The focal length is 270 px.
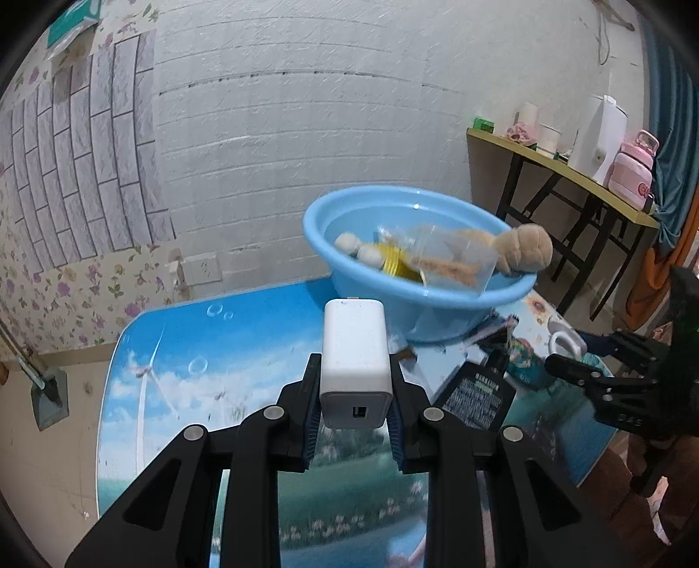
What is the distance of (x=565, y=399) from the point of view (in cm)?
20.2

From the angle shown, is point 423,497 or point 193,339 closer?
point 423,497

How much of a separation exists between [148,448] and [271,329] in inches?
6.92

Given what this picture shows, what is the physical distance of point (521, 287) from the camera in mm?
191

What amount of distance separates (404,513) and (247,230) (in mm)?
711

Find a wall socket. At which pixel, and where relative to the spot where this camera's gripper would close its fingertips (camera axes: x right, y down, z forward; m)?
(205, 269), offset (-0.426, -0.102, 0.575)

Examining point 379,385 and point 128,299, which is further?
point 128,299

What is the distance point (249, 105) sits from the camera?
0.48 m

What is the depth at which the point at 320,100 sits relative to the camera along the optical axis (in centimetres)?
52.5

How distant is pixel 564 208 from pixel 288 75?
149.7cm

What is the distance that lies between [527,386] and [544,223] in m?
1.32

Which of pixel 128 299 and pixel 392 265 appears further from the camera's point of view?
pixel 128 299

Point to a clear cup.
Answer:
(455, 258)

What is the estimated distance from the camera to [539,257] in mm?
188

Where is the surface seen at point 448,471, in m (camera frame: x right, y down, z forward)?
(0.023, 0.042, 0.049)

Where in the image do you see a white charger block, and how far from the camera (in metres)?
[355,350], 0.097 metres

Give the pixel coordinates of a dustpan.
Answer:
[48, 393]

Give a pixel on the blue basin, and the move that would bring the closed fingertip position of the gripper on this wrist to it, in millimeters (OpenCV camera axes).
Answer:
(350, 210), offset (-1, -141, 208)

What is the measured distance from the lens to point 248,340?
0.26 meters

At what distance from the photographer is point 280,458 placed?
2.40 inches

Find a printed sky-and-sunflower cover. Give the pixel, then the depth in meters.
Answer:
(184, 345), 0.239 meters

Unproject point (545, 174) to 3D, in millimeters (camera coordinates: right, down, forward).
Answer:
(812, -490, 824)

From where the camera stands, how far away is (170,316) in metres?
0.27
